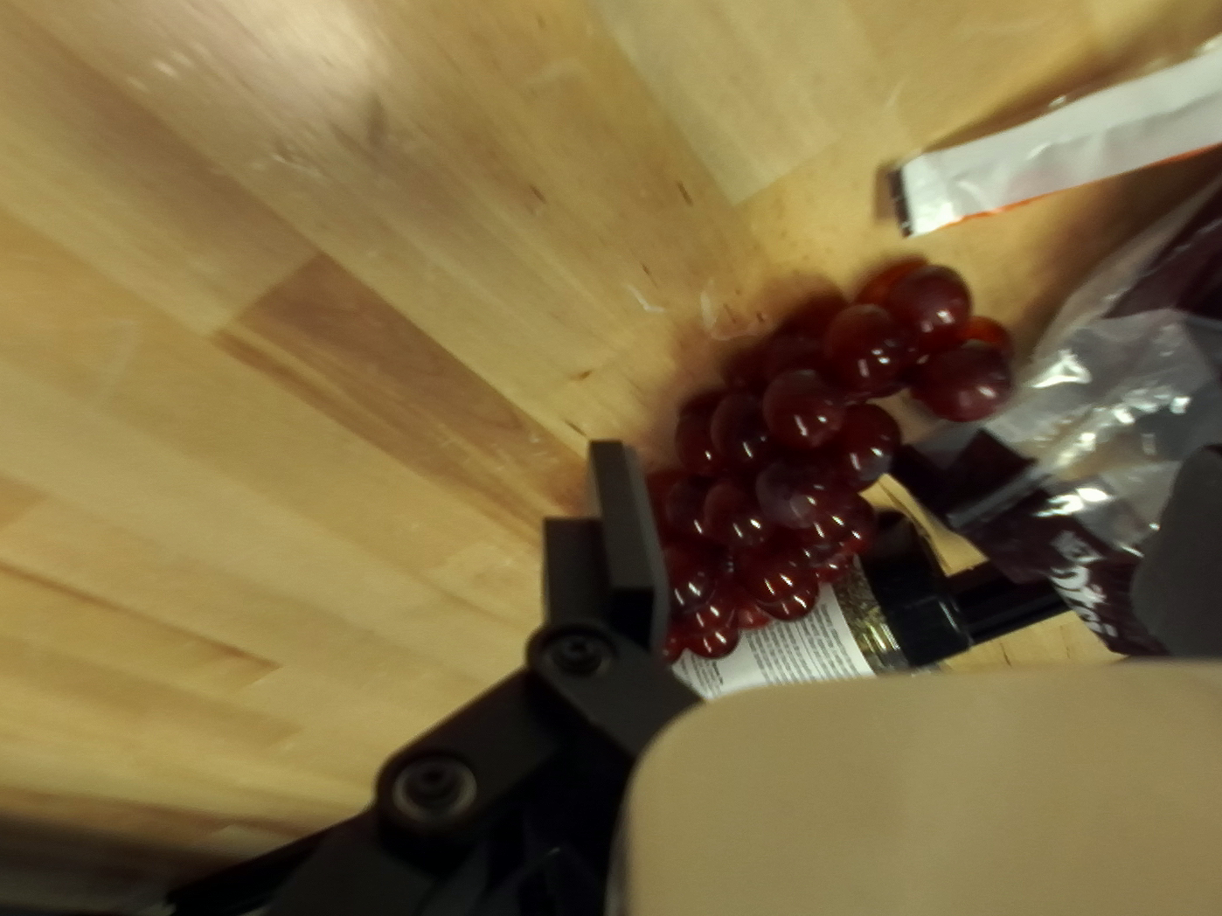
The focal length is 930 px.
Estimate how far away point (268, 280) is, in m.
0.193
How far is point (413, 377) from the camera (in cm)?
22.1
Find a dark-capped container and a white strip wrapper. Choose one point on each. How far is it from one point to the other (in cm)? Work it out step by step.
Dark-capped container: at (783, 651), depth ≈ 28.6 cm
White strip wrapper: at (1129, 132), depth ≈ 18.7 cm
Gap across the image ≈ 12.9 cm
Depth gap = 28.6 - 18.7 = 9.9 cm
Total distance = √(gap across the image² + depth gap²) = √(12.9² + 9.9²) = 16.3 cm
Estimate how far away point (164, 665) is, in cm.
31.5
